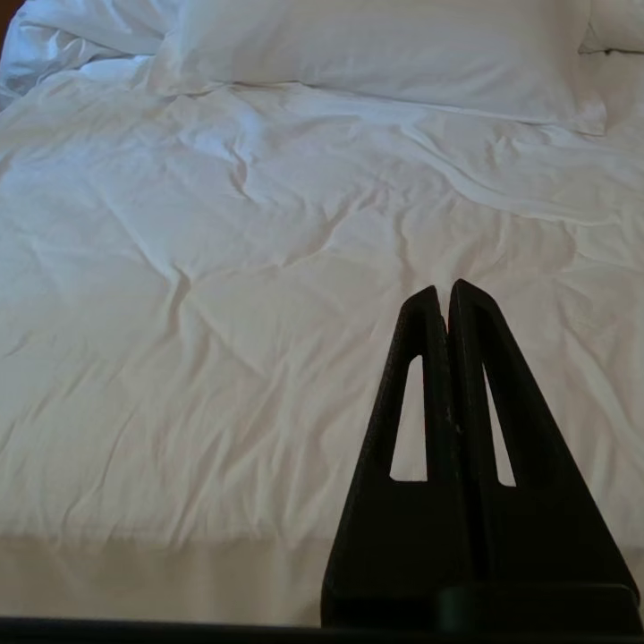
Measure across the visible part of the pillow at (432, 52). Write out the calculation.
Real size ≈ 74.0 cm
Endpoints: (173, 29), (581, 66)
Size in the image = sqrt((581 - 173)^2 + (66 - 29)^2) = 410 px
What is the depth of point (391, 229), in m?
0.713
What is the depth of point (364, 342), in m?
0.566
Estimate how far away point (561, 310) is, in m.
0.591
